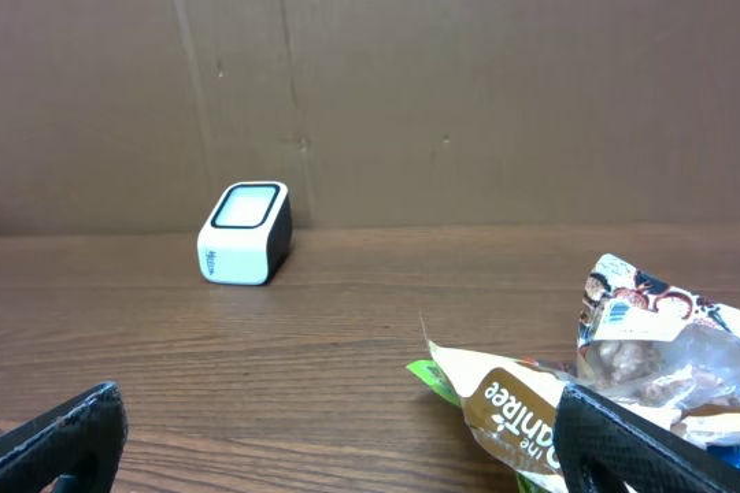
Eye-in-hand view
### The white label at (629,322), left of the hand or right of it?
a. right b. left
a

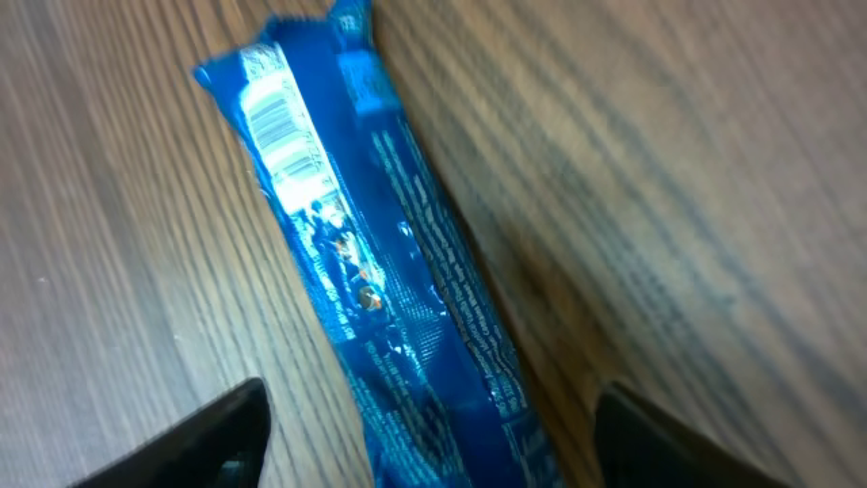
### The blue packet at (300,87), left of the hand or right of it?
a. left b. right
a

